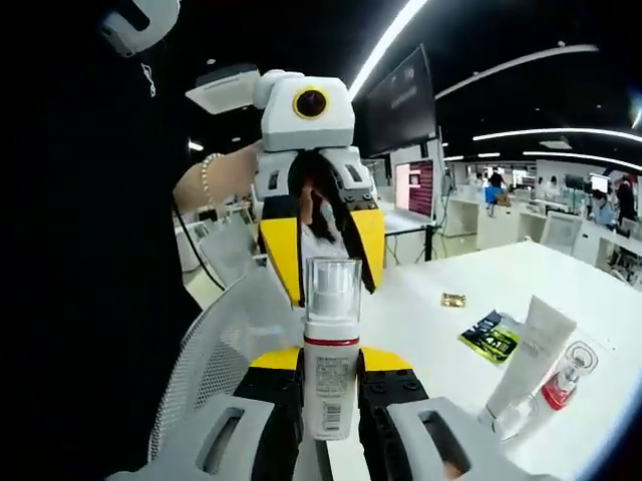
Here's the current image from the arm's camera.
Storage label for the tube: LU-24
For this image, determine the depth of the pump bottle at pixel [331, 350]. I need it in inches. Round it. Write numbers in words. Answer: Four inches.
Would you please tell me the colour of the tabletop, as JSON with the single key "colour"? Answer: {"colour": "white"}
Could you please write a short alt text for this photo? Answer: A robotic gripper holds a small bottle with a clear cap above a white table in an open-plan office.
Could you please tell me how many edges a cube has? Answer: A cube has 12 edges.
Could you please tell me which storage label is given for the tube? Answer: The storage label given for the tube is LU-24.
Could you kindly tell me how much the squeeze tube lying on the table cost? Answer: I can't tell what the tube cost, as the photo doesn't show its price.
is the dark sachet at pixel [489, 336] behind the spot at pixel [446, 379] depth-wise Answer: Yes.
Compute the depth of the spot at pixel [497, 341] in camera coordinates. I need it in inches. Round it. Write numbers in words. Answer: Eleven inches.
